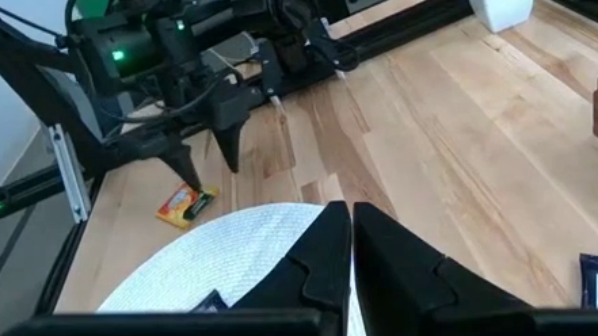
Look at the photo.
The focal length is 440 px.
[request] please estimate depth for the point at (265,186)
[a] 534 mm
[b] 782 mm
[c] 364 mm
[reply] a
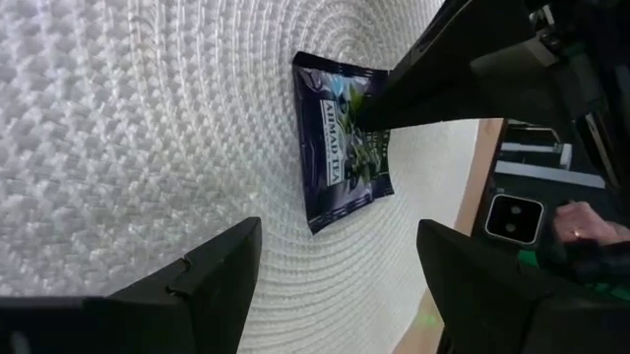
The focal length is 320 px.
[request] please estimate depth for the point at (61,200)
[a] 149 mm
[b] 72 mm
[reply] b
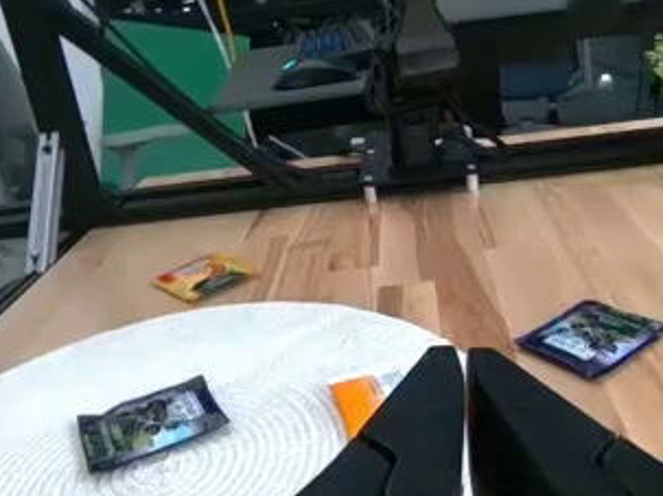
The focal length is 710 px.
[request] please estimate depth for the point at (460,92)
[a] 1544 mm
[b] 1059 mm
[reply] b
